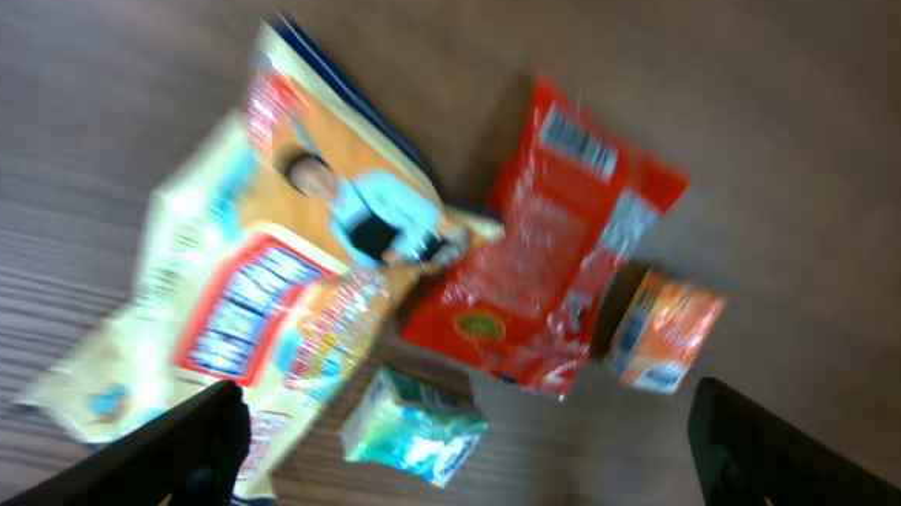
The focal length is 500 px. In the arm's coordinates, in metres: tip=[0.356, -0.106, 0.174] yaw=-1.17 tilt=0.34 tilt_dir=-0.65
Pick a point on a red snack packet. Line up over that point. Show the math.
Red snack packet: at (583, 191)
Where the gripper would land: (377, 222)
Offset right in the image ≈ 0.107 m
Offset up in the image ≈ 0.007 m
Image right, in the arm's axes = (cos(yaw), sin(yaw)) = (cos(-1.17), sin(-1.17)) = (0.390, -0.921)
Image up, in the arm's axes = (-sin(yaw), cos(yaw)) = (0.921, 0.390)
Move = offset right × image right + offset up × image up = 0.107 × (0.390, -0.921) + 0.007 × (0.921, 0.390) = (0.048, -0.096) m
New position = tip + move = (0.356, -0.106) + (0.048, -0.096) = (0.404, -0.202) m
Distance to move = √(0.048² + (-0.096)²) = 0.107 m
Already lined up (within 0.02 m)? 0.107 ≥ 0.02, so no
